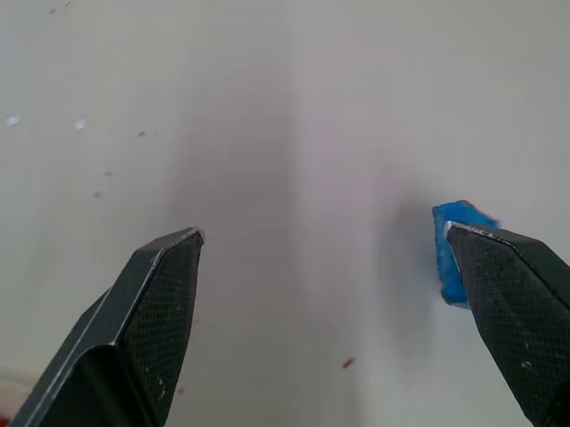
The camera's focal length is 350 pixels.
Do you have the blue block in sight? yes
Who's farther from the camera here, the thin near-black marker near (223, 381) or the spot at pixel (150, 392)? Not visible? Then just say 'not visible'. not visible
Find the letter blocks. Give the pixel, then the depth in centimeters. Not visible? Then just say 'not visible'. not visible
